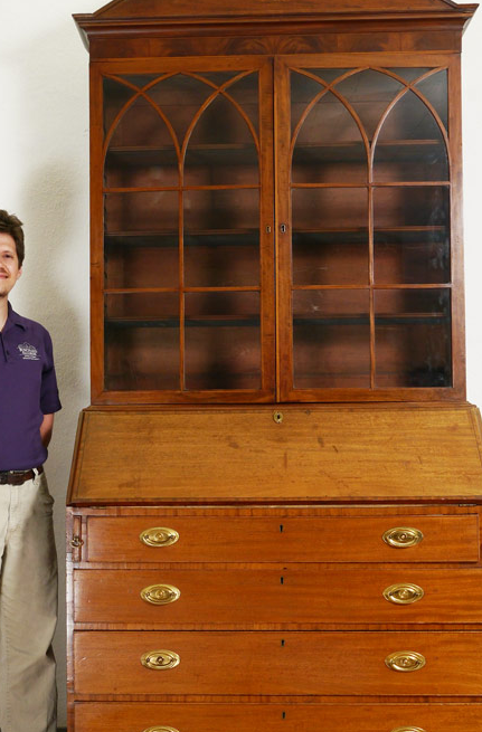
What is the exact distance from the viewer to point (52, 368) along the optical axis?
261cm

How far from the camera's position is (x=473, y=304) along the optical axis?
9.15 ft

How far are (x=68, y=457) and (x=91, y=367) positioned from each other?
1.82ft

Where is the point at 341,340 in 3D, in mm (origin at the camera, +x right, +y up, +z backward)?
(301, 76, -2407)

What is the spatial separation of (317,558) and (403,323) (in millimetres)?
738

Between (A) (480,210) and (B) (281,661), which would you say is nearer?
(B) (281,661)

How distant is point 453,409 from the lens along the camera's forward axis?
2338mm

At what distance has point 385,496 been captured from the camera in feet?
7.21

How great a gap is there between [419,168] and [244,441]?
968 millimetres

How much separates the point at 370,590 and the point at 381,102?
142 centimetres

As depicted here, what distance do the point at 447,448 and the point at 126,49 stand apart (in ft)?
4.94

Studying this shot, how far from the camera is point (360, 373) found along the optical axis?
7.84 ft

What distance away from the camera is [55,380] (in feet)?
8.61

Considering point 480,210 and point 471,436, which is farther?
point 480,210

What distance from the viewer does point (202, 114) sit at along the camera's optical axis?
2.44 m

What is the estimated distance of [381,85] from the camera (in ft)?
7.88

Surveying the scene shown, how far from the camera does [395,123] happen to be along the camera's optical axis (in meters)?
2.41

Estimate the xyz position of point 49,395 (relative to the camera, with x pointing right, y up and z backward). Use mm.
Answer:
(-616, -94, -2605)

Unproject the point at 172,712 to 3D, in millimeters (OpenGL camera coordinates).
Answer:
(-188, -953, -2191)

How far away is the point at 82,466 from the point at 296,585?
27.3 inches

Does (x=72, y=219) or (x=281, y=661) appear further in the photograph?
(x=72, y=219)
